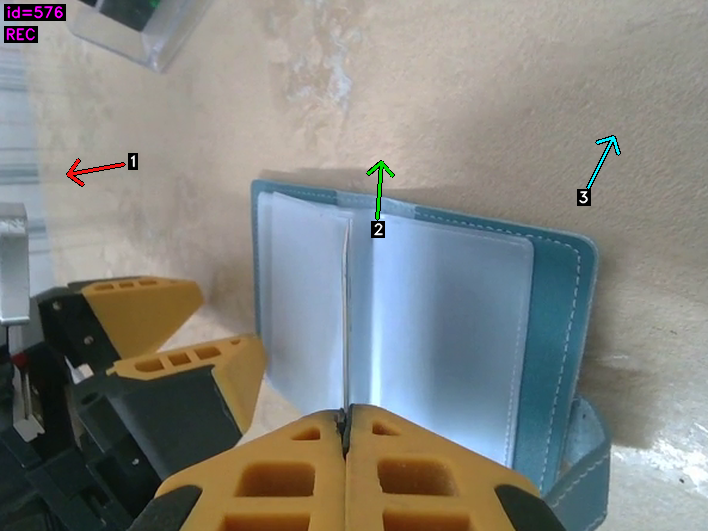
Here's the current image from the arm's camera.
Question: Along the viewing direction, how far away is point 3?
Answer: ~12 cm.

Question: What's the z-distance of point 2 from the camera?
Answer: ~17 cm.

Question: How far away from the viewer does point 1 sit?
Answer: ~47 cm.

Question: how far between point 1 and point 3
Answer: ~50 cm.

